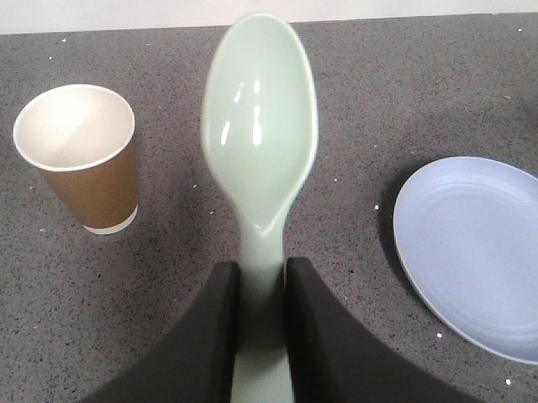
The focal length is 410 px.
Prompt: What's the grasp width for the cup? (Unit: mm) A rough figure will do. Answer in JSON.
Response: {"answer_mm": 84}

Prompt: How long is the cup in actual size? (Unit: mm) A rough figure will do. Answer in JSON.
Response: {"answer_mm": 127}

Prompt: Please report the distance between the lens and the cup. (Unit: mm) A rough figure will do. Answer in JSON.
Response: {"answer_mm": 374}

